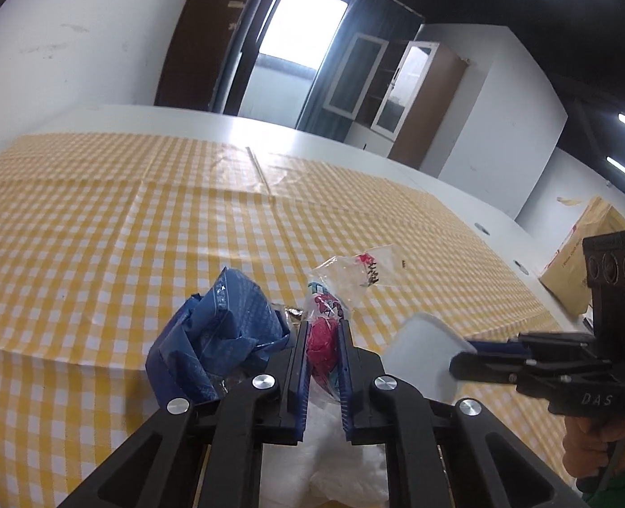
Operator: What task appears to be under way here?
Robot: Picking up wrappers and bags
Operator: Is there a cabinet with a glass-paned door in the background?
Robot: Yes, a cabinet with a glass-paned door is in the background.
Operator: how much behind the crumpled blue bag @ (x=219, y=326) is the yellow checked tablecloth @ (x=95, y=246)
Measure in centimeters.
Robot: Close to 7.5 centimetres.
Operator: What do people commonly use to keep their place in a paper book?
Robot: A bookmark
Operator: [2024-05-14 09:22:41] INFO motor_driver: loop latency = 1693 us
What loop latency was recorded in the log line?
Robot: The recorded loop latency was 1693 us.
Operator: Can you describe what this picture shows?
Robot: A black gripper holds a clear and pink wrapper over a table with a yellow and white checked cloth, with a crumpled blue bag beside it and another gripper device held in a hand at the right.
